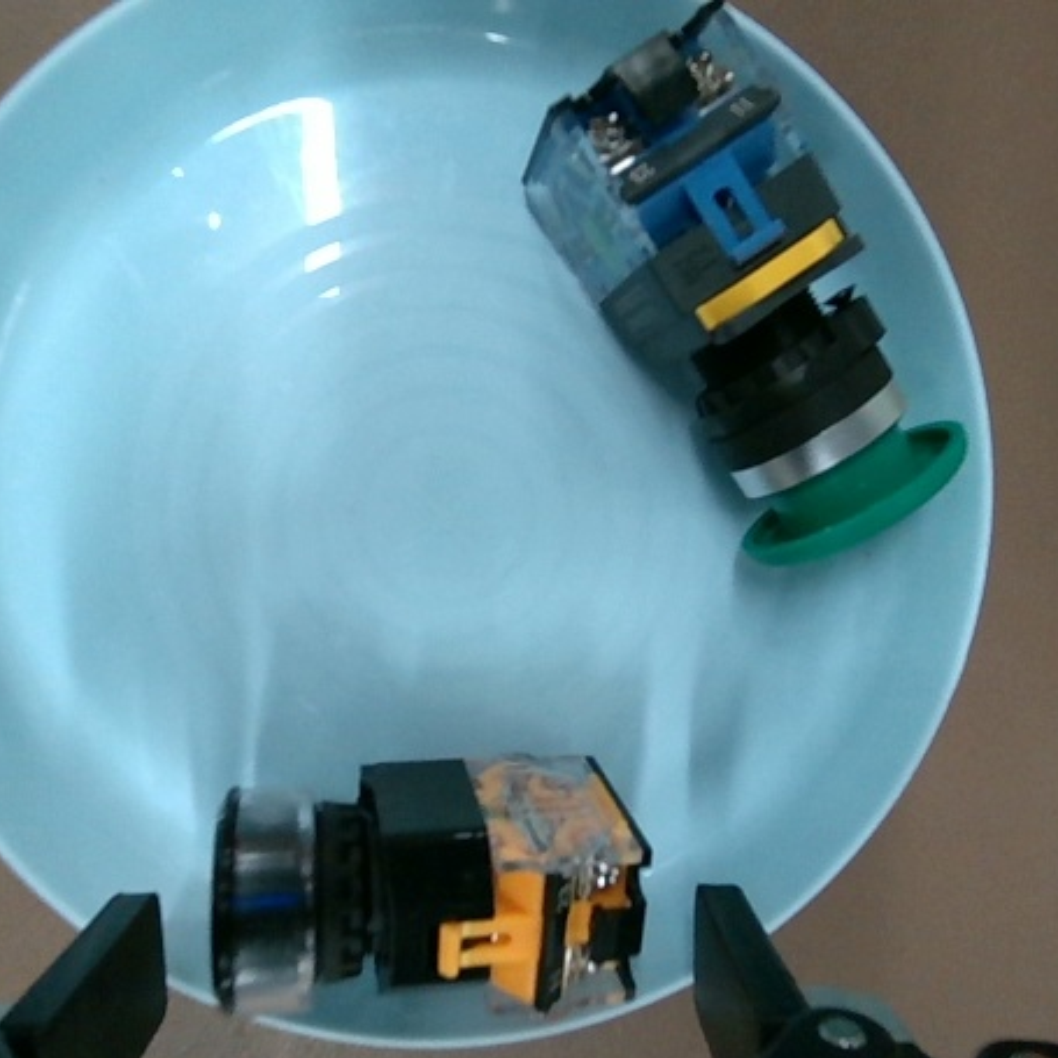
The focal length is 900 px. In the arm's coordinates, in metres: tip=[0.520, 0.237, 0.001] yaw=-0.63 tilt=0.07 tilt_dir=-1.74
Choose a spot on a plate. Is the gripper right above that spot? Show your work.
Plate: pixel (268, 475)
Where the gripper would land: (434, 908)
Error right in the picture ~ -0.028 m
Error up in the picture ~ 0.079 m
Picture right, in the arm's axes = (cos(yaw), sin(yaw)) = (cos(-0.63), sin(-0.63)) = (0.808, -0.589)
Picture up, in the arm's axes = (-sin(yaw), cos(yaw)) = (0.589, 0.808)
Move = error right * picture right + error up * picture up = -0.028 * (0.808, -0.589) + 0.079 * (0.589, 0.808) = (0.024, 0.080) m
Goal = tip + move = (0.520, 0.237) + (0.024, 0.080) = (0.544, 0.317) m
Length of the move = sqrt(0.024**2 + 0.080**2) = 0.084 m
Lined up (within 0.02 m)? 0.084 >= 0.02, so no
